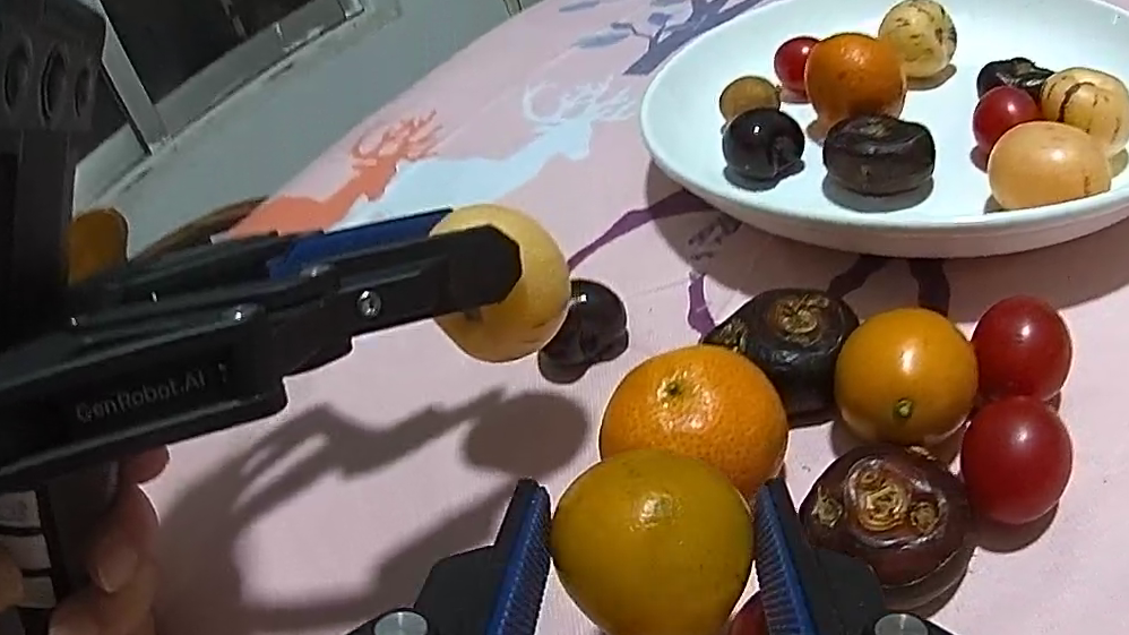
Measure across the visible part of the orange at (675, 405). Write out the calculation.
Real size ≈ 4.3 cm
Edge pixels: (615, 388), (786, 437)
Apparent size = √((786 − 615)² + (437 − 388)²) = 178 px
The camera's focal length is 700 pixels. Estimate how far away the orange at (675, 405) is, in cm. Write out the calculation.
Distance = focal length × real size / apparent size = 700 × 4.3 / 178 = 16.9 cm
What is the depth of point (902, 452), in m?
0.155
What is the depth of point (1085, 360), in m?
0.177
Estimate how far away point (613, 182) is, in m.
0.334
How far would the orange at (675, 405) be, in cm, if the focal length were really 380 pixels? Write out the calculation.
Distance = focal length × real size / apparent size = 380 × 4.3 / 178 = 9.2 cm
